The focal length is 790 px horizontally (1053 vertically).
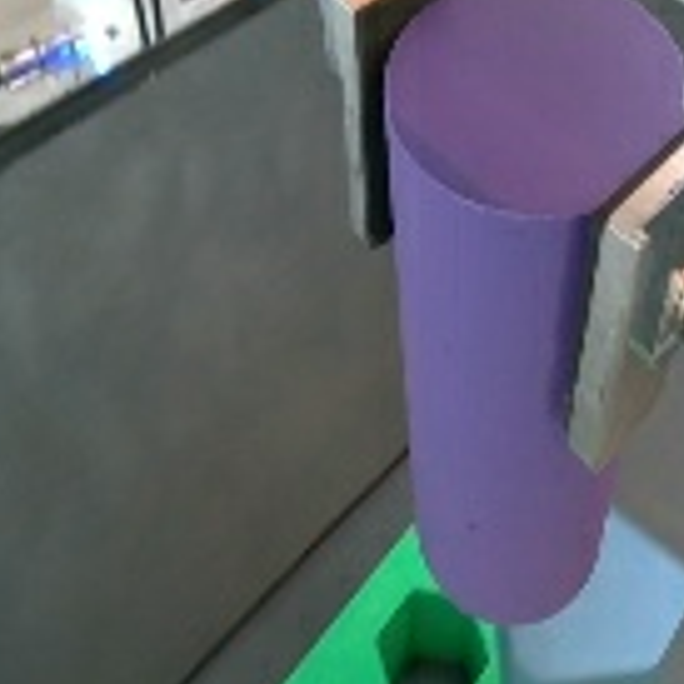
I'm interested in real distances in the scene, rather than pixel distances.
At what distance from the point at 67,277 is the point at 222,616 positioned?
152 millimetres

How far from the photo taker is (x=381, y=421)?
1.568 ft

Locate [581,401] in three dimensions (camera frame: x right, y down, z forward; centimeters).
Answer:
(4.1, 0.7, 12.9)

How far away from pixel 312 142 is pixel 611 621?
29.6cm

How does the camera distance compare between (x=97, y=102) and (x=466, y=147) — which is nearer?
(x=466, y=147)

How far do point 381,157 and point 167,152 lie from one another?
0.30 m

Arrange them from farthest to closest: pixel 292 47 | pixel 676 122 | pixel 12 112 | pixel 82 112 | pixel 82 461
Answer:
pixel 12 112
pixel 292 47
pixel 82 112
pixel 82 461
pixel 676 122

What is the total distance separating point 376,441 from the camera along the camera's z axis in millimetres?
476

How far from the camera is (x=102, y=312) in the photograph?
0.41m

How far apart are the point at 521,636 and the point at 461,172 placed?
159mm

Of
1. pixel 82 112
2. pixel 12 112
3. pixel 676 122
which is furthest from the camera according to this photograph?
pixel 12 112

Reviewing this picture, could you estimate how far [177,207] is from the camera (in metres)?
0.44

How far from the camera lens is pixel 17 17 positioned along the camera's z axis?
932 millimetres

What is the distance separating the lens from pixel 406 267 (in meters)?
0.14

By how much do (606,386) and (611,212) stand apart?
21 millimetres

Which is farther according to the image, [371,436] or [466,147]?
[371,436]

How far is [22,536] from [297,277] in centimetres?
17.6

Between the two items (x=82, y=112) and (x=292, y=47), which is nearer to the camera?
(x=82, y=112)

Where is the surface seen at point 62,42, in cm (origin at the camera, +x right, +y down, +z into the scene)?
(-21.9, -17.6, 67.5)

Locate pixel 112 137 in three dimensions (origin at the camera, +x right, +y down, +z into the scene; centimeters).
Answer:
(-11.4, -7.6, 42.4)

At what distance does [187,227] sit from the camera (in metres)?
0.44

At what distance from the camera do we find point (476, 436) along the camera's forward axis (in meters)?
0.15

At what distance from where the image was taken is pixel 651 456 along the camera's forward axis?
0.47 metres
